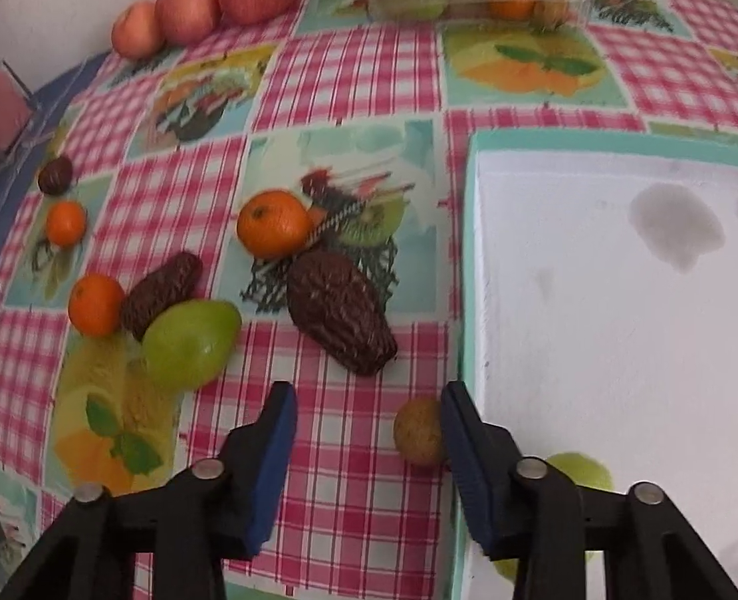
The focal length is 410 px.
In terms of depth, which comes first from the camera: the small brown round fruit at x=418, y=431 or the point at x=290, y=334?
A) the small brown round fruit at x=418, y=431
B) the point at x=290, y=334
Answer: A) the small brown round fruit at x=418, y=431
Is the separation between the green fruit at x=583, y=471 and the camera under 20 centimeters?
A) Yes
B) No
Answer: A) Yes
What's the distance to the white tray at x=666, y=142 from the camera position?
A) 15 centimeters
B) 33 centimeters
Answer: A) 15 centimeters
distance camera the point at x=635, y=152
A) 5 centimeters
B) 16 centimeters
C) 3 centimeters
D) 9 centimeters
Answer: B) 16 centimeters
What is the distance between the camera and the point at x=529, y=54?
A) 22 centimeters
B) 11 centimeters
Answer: A) 22 centimeters
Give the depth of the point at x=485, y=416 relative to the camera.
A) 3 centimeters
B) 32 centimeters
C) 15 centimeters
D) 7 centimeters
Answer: C) 15 centimeters
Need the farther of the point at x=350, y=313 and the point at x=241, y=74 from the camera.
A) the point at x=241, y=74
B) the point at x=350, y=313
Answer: A) the point at x=241, y=74
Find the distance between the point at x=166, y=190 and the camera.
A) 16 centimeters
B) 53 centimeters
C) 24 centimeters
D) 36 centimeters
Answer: C) 24 centimeters
